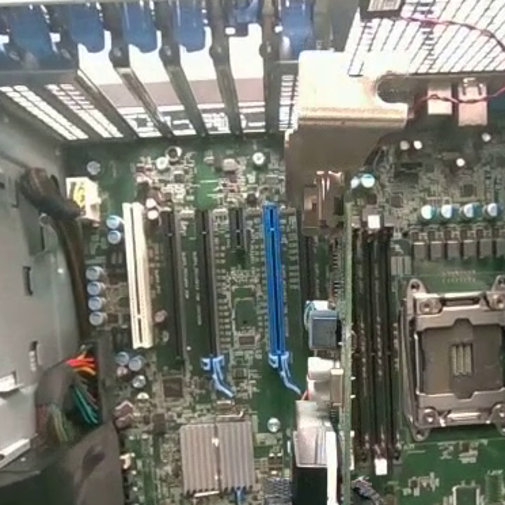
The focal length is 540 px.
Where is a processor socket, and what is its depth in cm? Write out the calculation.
Position in the image: (455, 350)
Endpoints: (455, 293), (464, 424)
Span in pixels = √((464 - 455)² + (424 - 293)²) = 131 px
Real span ≈ 8.3 cm
Distance = focal length × real span / span in pixels = 540 × 8.3 / 131 = 34.2 cm
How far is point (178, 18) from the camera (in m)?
0.201
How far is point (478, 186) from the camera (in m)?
0.332
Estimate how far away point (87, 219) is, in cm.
30.6
